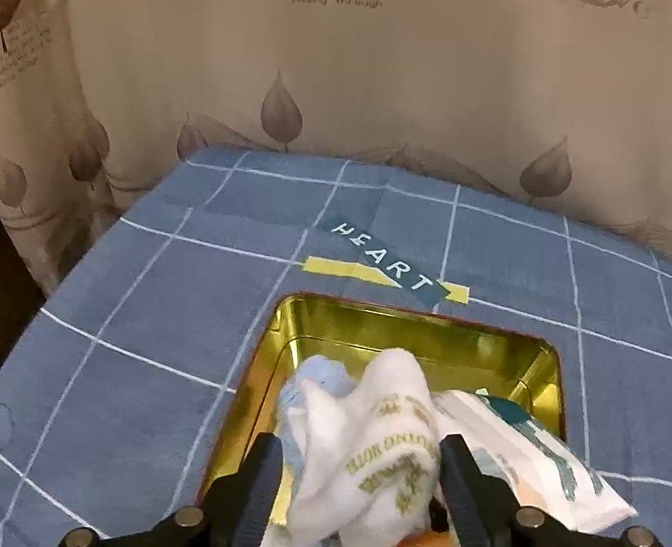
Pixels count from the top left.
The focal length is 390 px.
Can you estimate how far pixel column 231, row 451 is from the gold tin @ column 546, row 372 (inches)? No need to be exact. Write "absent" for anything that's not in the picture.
Estimated: 7 in.

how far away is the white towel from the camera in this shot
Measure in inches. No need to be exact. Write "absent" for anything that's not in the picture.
I'd estimate 4 in.

